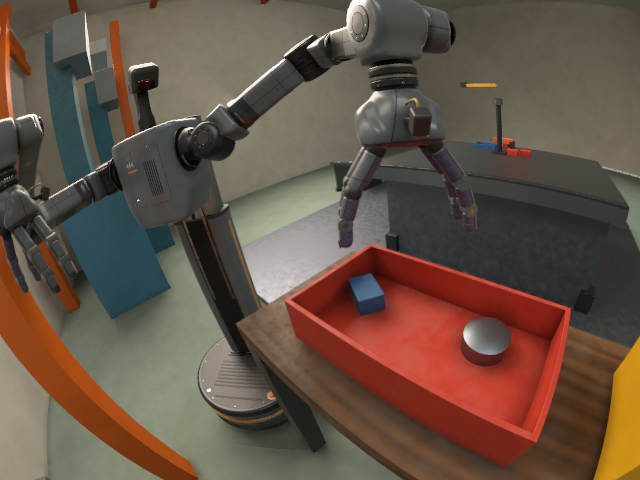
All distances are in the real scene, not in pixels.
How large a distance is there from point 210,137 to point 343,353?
59.9 cm

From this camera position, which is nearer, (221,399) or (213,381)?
(221,399)

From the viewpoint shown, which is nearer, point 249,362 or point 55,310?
point 249,362

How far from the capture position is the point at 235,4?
3.978 metres

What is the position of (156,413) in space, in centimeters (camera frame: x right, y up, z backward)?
(-99.8, -106.0, -117.8)

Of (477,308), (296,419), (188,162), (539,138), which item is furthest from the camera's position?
(539,138)

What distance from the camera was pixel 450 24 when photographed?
9.77 inches

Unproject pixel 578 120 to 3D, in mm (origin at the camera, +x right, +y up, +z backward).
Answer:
(6872, 3177, -4206)

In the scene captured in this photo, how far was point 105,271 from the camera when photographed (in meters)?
1.994

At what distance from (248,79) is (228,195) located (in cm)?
253.3

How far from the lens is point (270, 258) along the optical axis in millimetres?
2629

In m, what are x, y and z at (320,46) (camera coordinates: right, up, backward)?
(0.001, 0.420, -0.476)

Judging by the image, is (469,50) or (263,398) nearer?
(263,398)

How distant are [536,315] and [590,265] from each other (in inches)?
57.33

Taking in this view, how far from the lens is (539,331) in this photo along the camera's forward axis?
0.383 m

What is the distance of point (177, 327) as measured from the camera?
192.5 cm

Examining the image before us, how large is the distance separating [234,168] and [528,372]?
5574mm

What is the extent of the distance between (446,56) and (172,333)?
9.376 metres

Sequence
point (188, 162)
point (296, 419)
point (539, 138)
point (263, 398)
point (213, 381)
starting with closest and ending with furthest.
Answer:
point (188, 162), point (296, 419), point (263, 398), point (213, 381), point (539, 138)

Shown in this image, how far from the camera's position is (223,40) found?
163.72 inches

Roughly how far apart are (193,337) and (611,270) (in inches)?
140.97

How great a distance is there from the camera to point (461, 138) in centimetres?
732.4

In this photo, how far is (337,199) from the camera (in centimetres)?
413.5
